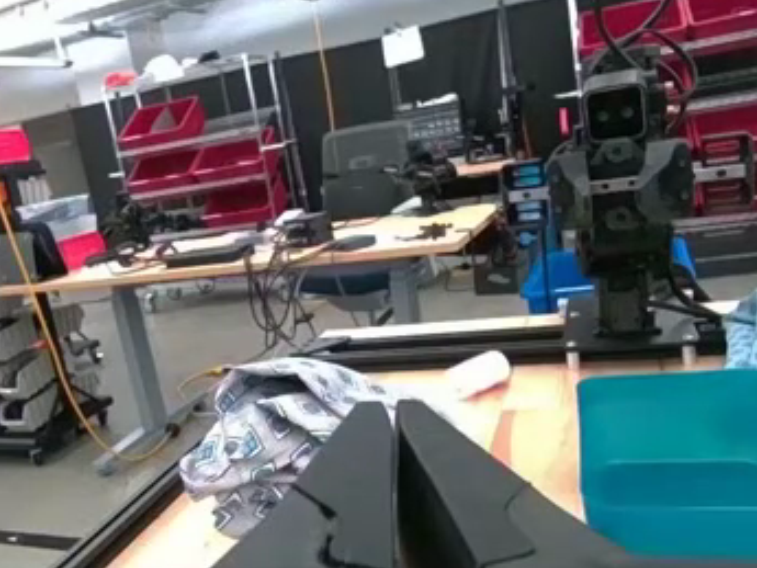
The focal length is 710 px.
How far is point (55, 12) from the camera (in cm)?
521.5
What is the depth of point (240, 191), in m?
4.718
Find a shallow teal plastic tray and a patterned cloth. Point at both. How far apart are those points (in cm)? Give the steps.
Shallow teal plastic tray: pixel (716, 476), depth ≈ 47.7 cm
Patterned cloth: pixel (288, 398), depth ≈ 46.9 cm
Offset across the image ≈ 29.4 cm
Depth offset = 47.7 - 46.9 = 0.8 cm
Total distance = sqrt(offset across the image^2 + depth offset^2) = sqrt(29.4^2 + 0.8^2) = 29.4 cm
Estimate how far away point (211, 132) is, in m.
4.805
